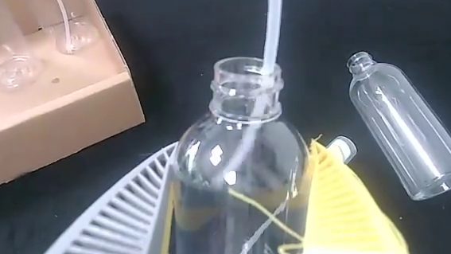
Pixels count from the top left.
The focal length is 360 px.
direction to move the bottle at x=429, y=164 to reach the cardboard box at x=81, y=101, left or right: left
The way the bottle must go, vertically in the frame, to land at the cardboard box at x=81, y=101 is up.
